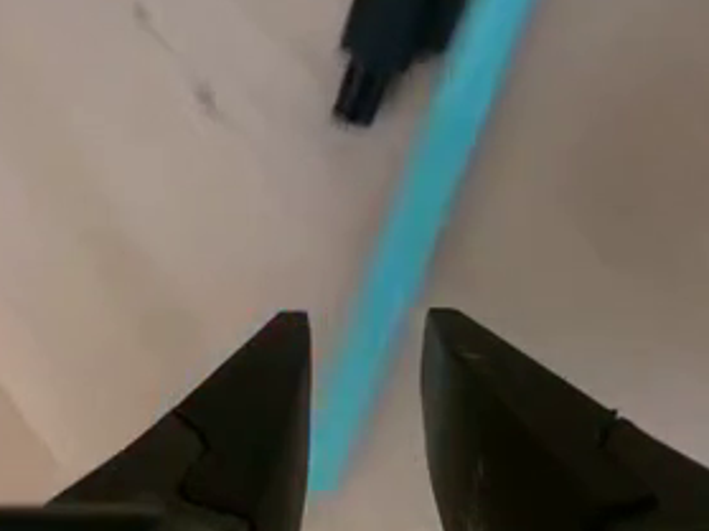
**Question:** Please verify whether the lens is less than 0.3 meters from point (217, 354). (yes/no)
**Answer:** Yes

**Question:** In this picture, how far from the camera is point (229, 438) (metres)? Just the number.
**Answer:** 0.069

**Question:** quick q: point (275, 364) farther from cam than point (240, 336)? (yes/no)
**Answer:** No

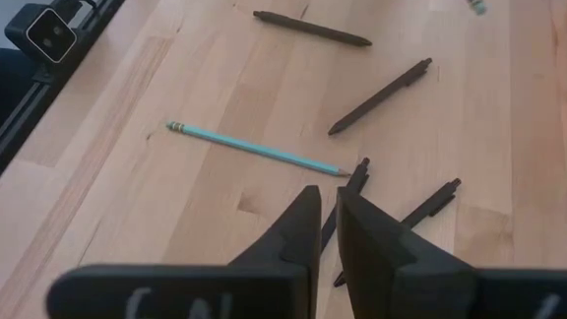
**Question:** Please verify whether the lens is less than 0.37 meters from point (164, 228). (yes/no)
**Answer:** Yes

**Question:** In this picture, how far from the camera is point (546, 63) (metres)? Just the number.
**Answer:** 0.338

**Question:** quick q: point (501, 148) farther from cam than point (511, 31)? (yes/no)
**Answer:** No

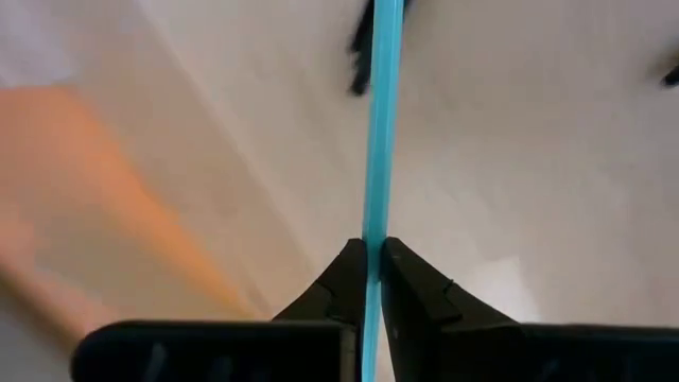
**Question:** Please verify whether the lens is less than 0.076 meters from point (518, 317). (yes/no)
**Answer:** No

**Question:** In this picture, how far from the camera is point (418, 289) (metres)? Just the number.
**Answer:** 0.071

**Question:** quick q: point (525, 90) farther from cam than point (145, 211)? (yes/no)
**Answer:** No

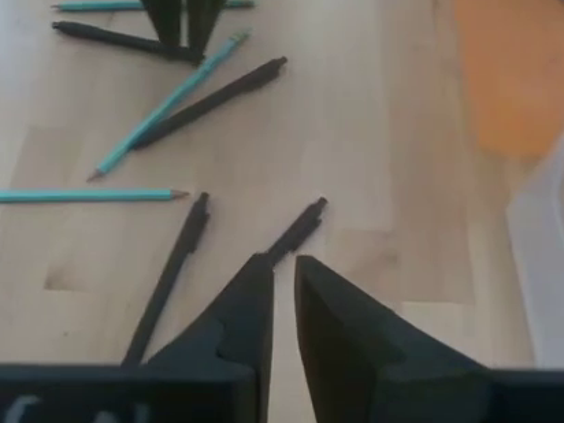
**Question:** Please verify whether the lens is less than 0.53 meters from point (3, 229). (yes/no)
**Answer:** Yes

**Question:** In this picture, how far from the camera is point (49, 333) (metres)? Just the number.
**Answer:** 0.269

**Question:** quick q: point (288, 58) farther from cam than point (89, 182)? (yes/no)
**Answer:** Yes

